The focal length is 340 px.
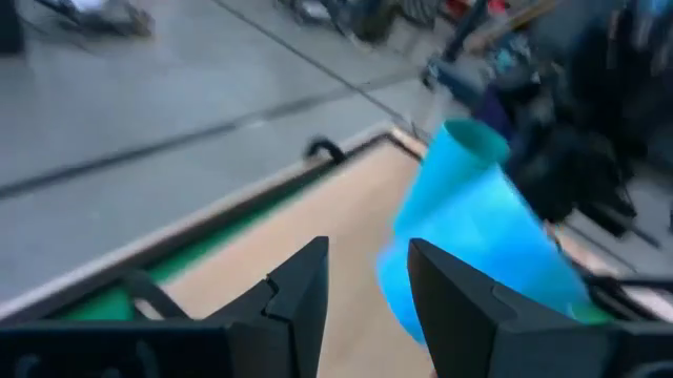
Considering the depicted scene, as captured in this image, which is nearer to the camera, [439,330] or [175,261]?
[439,330]

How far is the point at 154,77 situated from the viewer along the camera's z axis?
2.215 meters

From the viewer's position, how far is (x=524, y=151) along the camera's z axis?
239 millimetres

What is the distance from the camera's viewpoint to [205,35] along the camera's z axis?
9.771 feet

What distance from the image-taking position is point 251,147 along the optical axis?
198.4 cm

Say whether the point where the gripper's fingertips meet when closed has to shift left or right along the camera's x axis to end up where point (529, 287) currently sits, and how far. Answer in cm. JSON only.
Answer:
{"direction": "right", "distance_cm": 8.7}

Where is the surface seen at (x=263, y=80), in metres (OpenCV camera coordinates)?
(-0.599, -0.887, 2.682)

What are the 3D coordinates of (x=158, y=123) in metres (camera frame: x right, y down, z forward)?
(-1.004, -0.384, 1.877)

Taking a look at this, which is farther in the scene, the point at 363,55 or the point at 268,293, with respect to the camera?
the point at 363,55

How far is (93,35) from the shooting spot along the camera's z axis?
235.6 centimetres

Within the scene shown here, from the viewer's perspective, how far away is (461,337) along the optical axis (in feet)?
0.229

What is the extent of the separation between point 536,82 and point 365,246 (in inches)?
8.30

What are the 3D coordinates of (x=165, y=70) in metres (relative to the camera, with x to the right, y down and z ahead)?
(-1.191, -0.835, 2.316)

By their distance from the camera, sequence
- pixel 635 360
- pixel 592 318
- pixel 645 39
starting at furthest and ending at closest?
pixel 592 318 > pixel 645 39 > pixel 635 360

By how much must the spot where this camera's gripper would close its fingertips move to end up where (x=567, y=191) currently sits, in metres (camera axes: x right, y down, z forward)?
(0.142, -0.020, 0.116)

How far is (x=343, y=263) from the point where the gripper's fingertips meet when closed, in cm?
22.2

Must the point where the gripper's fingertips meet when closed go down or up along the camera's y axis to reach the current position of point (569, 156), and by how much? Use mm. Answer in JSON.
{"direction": "up", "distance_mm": 41}

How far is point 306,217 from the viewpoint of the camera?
0.355 metres

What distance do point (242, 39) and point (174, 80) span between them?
1.180 meters

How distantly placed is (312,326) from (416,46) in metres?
4.057

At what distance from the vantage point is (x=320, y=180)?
0.671 meters

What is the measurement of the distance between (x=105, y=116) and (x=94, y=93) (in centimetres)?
22.7

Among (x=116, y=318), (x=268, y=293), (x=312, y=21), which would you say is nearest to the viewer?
(x=268, y=293)

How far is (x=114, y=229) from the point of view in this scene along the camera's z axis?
4.261 ft

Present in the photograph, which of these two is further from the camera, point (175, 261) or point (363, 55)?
point (363, 55)

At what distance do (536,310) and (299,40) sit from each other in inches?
143.62

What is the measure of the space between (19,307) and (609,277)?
881 mm
